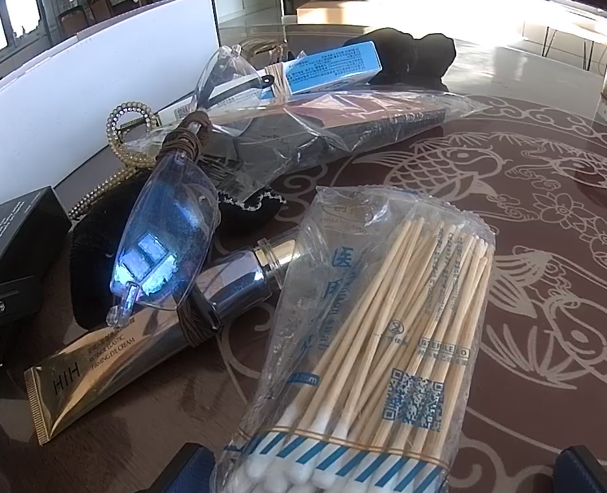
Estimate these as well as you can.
1. Farther one, the point at x=447, y=28 or the point at x=193, y=358?
the point at x=447, y=28
2. Find the cotton swab pack and give the pixel.
x=370, y=394
3. Give the depth of the point at x=379, y=155 relative to the camera. Answer in millimetres.
231 millimeters
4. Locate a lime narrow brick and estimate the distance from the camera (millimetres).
can't see any lime narrow brick
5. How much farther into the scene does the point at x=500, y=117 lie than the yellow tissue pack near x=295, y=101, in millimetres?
yellow tissue pack not visible
